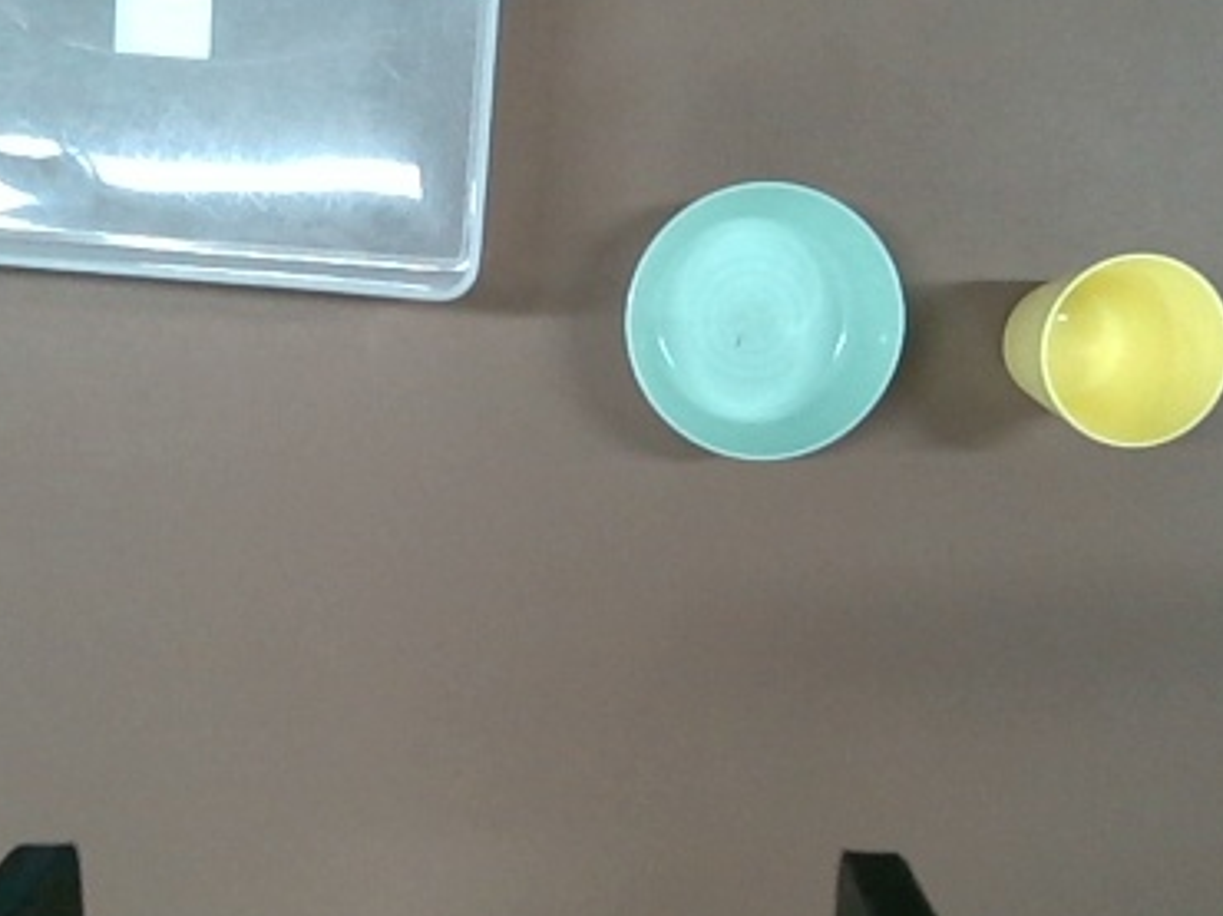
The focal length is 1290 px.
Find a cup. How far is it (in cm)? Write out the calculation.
Position in the image: (1132, 348)
Edges: (1087, 266), (1159, 444)
Size in pixels = sqrt((1159 - 1087)^2 + (444 - 266)^2) = 192 px
Physical size: about 8.5 cm
Depth = focal length * physical size / size in pixels = 1290 * 8.5 / 192 = 57.1 cm
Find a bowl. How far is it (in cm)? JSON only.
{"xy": [768, 322], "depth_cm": 59.3}
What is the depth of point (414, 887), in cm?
63.2
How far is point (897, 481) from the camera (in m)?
0.601
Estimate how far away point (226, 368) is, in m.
0.607
